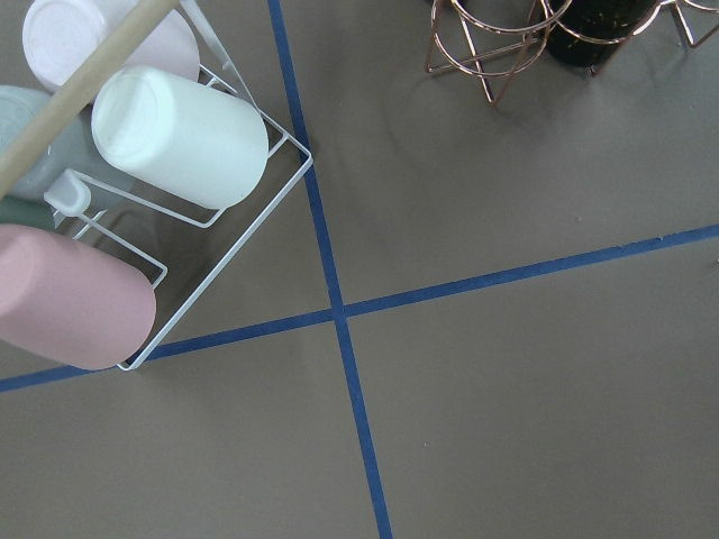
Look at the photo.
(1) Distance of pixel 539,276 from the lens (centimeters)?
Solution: About 42.2 cm.
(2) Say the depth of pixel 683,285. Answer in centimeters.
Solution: That's 41.9 cm.
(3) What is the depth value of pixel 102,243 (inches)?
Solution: The depth is 16.9 in.
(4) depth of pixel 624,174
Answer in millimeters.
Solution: About 429 mm.
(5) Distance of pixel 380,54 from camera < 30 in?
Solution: yes
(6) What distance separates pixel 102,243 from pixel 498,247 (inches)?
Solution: roughly 12.7 in
